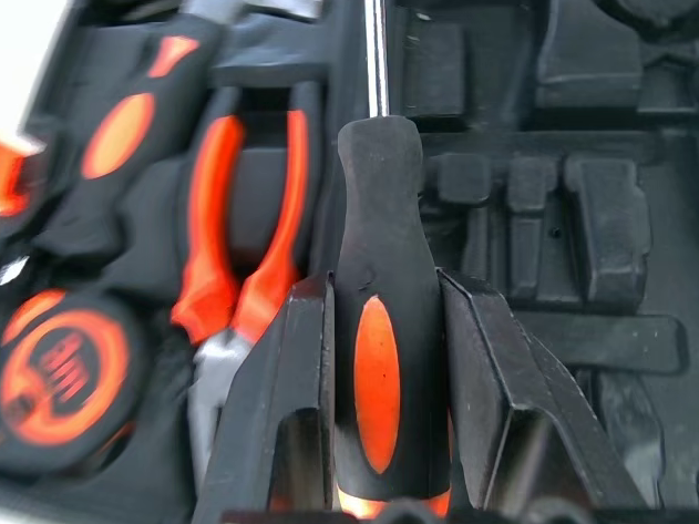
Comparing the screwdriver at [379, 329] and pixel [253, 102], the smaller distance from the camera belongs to the screwdriver at [379, 329].
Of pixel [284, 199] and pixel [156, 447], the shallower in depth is pixel [156, 447].
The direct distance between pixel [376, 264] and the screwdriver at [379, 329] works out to 1.3 centimeters.
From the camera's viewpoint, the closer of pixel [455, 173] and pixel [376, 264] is pixel [376, 264].
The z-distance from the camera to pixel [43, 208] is 16.1 centimeters.
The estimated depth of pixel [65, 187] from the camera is 16.4 centimeters.
